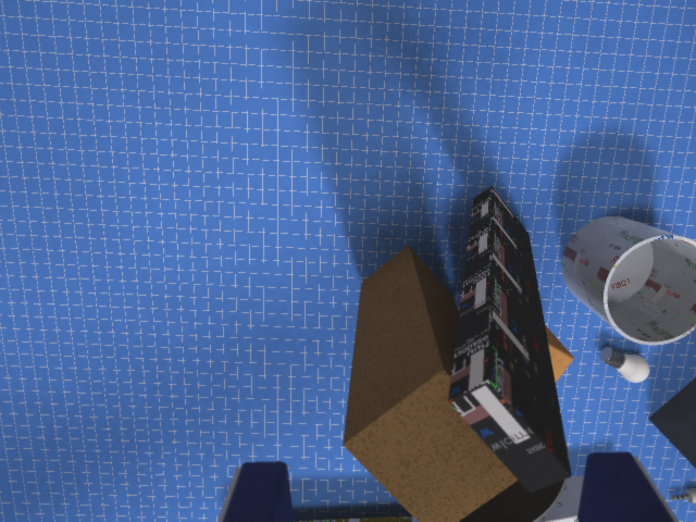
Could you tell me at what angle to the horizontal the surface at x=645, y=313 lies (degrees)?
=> approximately 90°
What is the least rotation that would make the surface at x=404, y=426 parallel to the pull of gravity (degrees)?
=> approximately 90°
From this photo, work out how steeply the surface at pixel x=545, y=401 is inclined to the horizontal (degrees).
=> approximately 74°
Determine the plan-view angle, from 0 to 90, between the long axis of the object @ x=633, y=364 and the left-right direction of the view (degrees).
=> approximately 26°
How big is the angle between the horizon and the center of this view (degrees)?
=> approximately 75°
